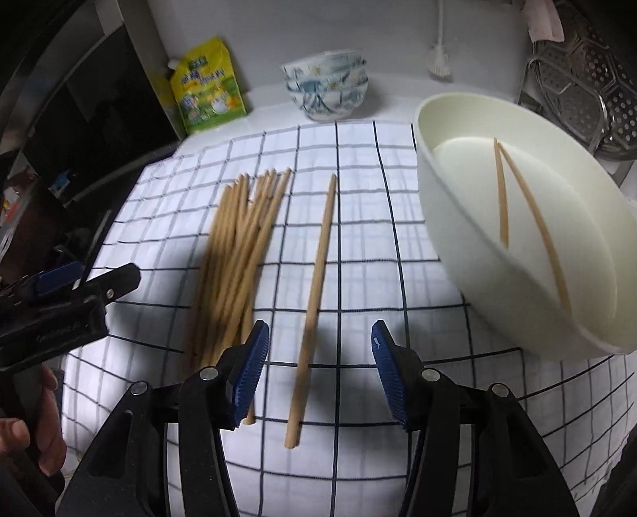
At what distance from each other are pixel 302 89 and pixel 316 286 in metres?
0.254

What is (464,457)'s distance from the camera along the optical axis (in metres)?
0.105

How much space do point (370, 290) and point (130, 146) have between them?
532 millimetres

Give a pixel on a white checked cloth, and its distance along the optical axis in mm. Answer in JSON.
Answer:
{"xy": [358, 223], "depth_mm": 206}

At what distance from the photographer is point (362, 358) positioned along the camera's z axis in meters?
0.152

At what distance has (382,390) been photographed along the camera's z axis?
0.458 ft

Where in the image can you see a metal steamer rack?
(589,80)

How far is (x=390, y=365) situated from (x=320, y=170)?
8.59 inches

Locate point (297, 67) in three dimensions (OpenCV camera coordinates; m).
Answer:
(-0.027, -0.248, 0.220)

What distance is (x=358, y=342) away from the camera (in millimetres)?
158

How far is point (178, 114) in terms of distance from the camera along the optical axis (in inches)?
13.29

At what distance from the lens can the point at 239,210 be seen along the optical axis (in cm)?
23.2

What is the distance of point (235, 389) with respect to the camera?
7.1 cm

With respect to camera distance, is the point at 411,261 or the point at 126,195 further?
the point at 126,195

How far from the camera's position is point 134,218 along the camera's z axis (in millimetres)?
261

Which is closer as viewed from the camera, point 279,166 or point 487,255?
point 487,255

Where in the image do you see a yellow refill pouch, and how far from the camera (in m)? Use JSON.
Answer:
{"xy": [207, 92], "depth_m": 0.319}

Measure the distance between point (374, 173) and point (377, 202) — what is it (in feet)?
0.145

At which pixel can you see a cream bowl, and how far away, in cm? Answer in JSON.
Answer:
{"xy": [450, 223], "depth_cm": 12.4}

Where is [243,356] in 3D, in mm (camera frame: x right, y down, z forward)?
(-30, 33, 88)

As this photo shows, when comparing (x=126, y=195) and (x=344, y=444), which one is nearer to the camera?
(x=344, y=444)
